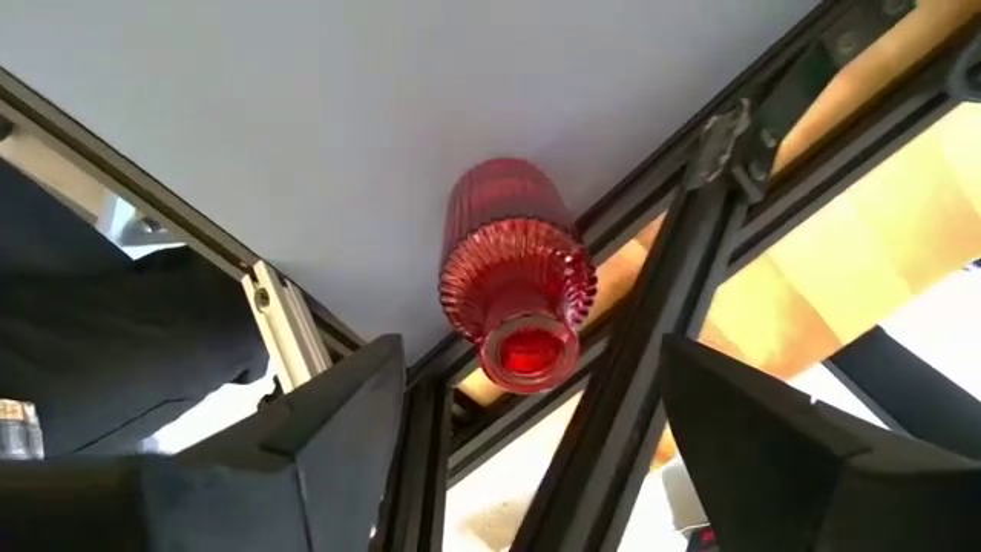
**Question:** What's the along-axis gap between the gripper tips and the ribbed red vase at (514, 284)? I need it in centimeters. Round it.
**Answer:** 6

